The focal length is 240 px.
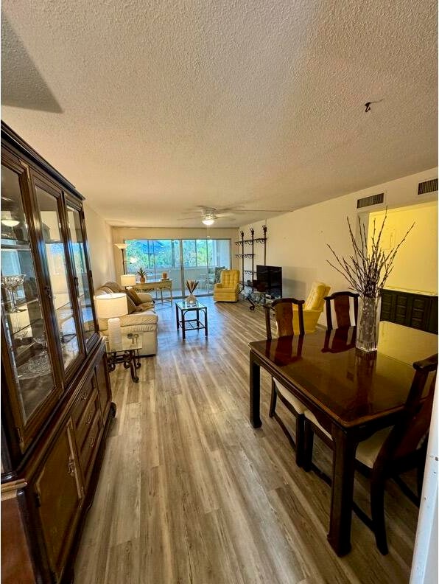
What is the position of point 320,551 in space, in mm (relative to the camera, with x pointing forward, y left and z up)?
(1251, -539, -1381)

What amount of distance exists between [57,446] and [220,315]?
194 inches

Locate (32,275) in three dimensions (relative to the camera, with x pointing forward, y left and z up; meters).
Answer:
(1.20, 0.96, 0.08)

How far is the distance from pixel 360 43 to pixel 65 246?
191 cm

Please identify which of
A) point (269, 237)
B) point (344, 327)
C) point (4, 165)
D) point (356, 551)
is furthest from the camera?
point (269, 237)

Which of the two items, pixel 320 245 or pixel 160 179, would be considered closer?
pixel 160 179

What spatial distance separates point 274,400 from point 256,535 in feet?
3.21

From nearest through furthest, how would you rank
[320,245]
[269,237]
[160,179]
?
[160,179]
[320,245]
[269,237]

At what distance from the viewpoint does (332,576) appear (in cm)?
116

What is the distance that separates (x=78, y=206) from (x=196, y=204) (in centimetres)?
279

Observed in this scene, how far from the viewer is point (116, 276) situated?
738 cm

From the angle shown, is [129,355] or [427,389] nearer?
[427,389]

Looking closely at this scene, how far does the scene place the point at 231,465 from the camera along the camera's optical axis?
177cm

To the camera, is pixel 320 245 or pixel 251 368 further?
pixel 320 245

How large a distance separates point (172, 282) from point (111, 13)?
7.52m

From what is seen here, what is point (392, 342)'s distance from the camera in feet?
6.58

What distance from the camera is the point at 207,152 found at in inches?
84.7

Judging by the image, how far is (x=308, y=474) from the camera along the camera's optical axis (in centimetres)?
168

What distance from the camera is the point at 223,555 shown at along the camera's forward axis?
125 cm

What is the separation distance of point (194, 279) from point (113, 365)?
573 centimetres

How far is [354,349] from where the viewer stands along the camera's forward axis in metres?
1.86

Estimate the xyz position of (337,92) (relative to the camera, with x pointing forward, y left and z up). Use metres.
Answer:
(1.36, -0.68, 1.15)

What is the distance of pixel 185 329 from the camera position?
4.47m
